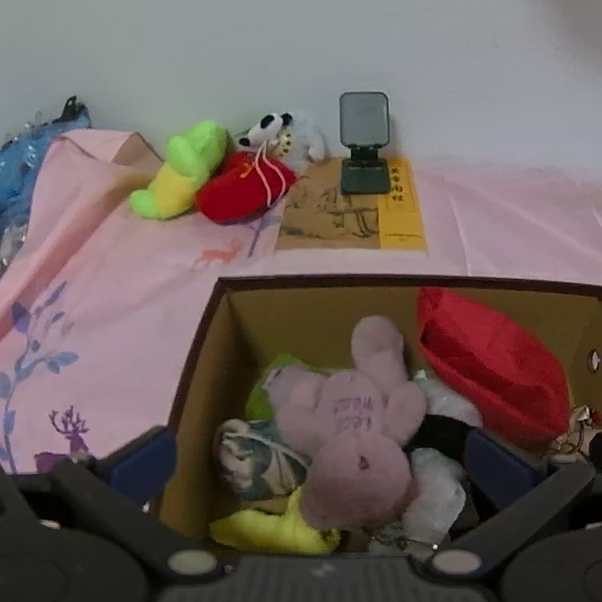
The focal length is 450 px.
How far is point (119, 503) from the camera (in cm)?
7.1
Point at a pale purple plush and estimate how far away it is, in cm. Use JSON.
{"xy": [355, 434], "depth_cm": 25.9}
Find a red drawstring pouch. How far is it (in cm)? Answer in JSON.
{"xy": [246, 192], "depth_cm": 57.9}
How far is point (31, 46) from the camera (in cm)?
53.9
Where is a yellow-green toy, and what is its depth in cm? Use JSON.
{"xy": [276, 528], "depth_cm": 27.4}
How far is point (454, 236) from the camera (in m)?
0.540
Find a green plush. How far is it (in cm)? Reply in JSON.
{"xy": [183, 171], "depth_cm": 55.0}
